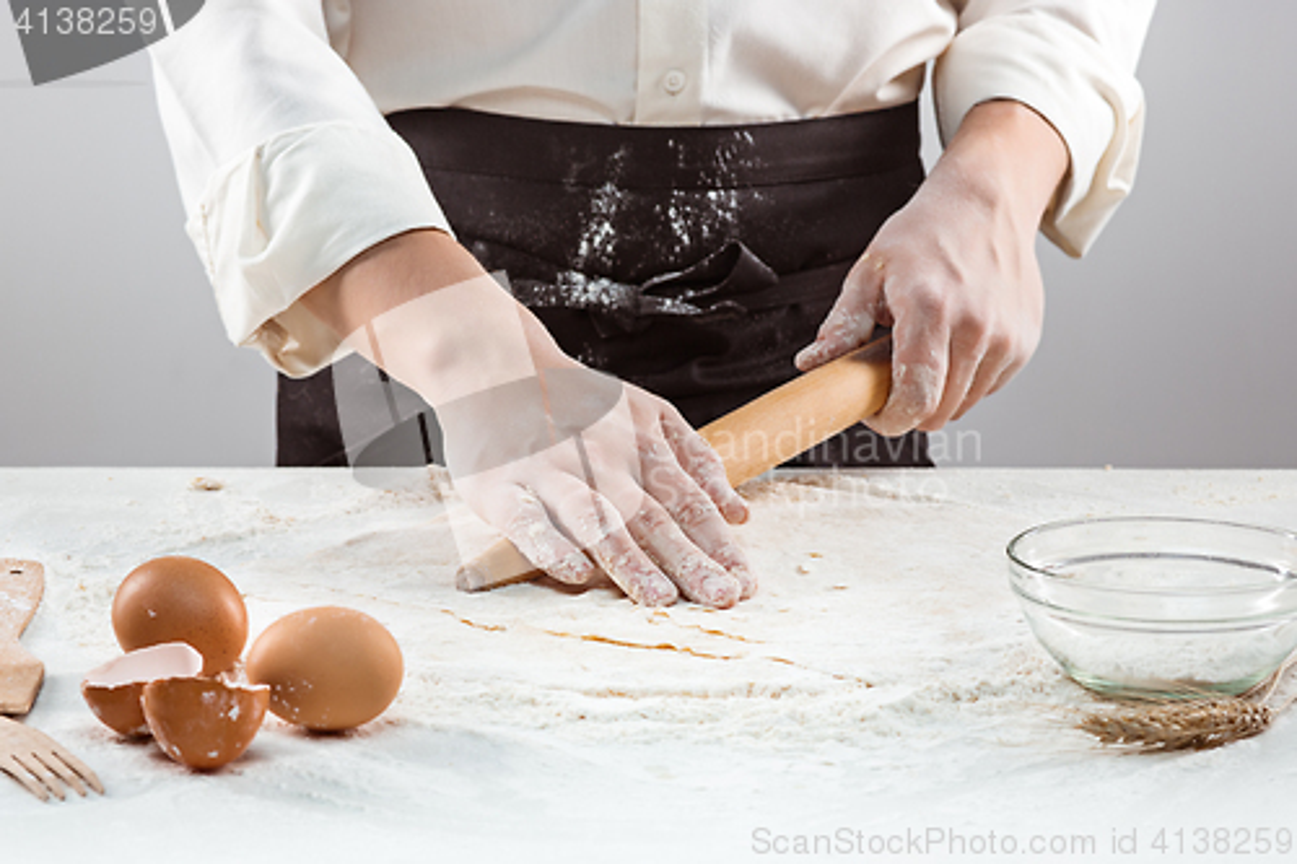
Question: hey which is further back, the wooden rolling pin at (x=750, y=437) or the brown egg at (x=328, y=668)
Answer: The wooden rolling pin, by depth.

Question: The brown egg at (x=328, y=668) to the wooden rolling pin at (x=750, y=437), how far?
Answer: 26.8 cm or so.

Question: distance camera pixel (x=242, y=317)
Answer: Estimated at 82.8 cm.

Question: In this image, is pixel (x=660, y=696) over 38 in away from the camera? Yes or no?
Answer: No

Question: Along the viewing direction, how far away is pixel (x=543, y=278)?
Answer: Close to 96.5 cm.

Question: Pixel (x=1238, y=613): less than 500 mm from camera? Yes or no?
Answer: No

